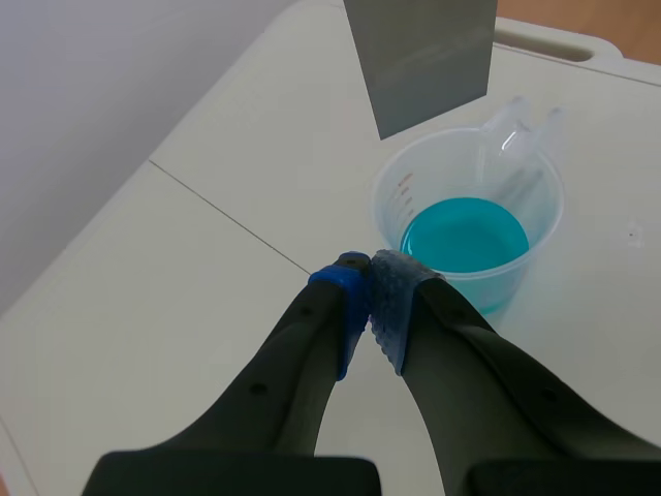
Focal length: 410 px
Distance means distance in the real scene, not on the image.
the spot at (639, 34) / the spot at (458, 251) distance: 44.9 cm.
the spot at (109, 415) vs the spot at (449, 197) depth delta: 4.5 cm.
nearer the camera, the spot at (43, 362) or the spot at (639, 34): The spot at (43, 362).
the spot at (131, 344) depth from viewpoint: 35.6 cm.
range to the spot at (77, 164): 50.9 cm.
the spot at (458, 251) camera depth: 26.4 cm.
